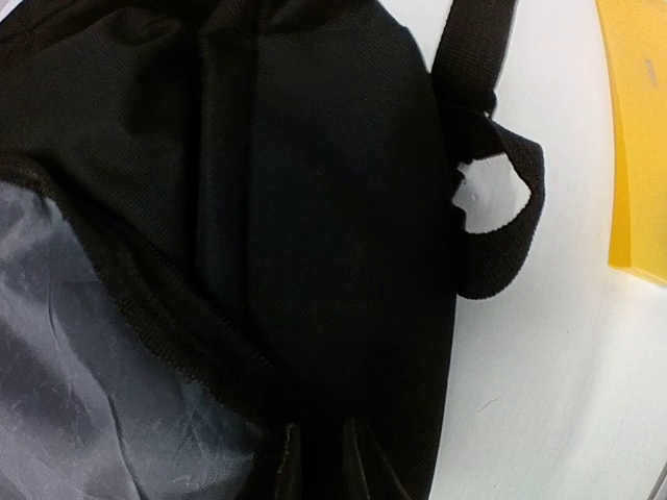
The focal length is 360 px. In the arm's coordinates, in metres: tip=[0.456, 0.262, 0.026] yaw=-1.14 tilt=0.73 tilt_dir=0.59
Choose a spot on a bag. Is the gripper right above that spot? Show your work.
Bag: at (240, 255)
Going straight down, the gripper lands at: (335, 427)
Offset right in the picture: about -0.029 m
Offset up in the picture: about 0.053 m
Picture right, in the arm's axes = (cos(yaw), sin(yaw)) = (cos(-1.14), sin(-1.14)) = (0.418, -0.909)
Picture up, in the arm's axes = (-sin(yaw), cos(yaw)) = (0.909, 0.418)
Move = offset right * picture right + offset up * picture up = -0.029 * (0.418, -0.909) + 0.053 * (0.909, 0.418) = (0.036, 0.049) m
New position = tip + move = (0.456, 0.262) + (0.036, 0.049) = (0.492, 0.311) m
Distance to move = sqrt(0.036^2 + 0.049^2) = 0.061 m
Lined up (within 0.02 m)? 0.061 >= 0.02, so no
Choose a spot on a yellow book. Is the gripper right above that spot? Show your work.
Yellow book: at (636, 192)
Going straight down, the gripper lands at: (335, 427)
Offset right in the picture: about 0.128 m
Offset up in the picture: about 0.077 m
Picture right, in the arm's axes = (cos(yaw), sin(yaw)) = (cos(-1.14), sin(-1.14)) = (0.418, -0.909)
Picture up, in the arm's axes = (-sin(yaw), cos(yaw)) = (0.909, 0.418)
Move = offset right * picture right + offset up * picture up = 0.128 * (0.418, -0.909) + 0.077 * (0.909, 0.418) = (0.123, -0.084) m
New position = tip + move = (0.456, 0.262) + (0.123, -0.084) = (0.579, 0.178) m
Distance to move = sqrt(0.123^2 + (-0.084)^2) = 0.149 m
Lined up (within 0.02 m)? 0.149 >= 0.02, so no
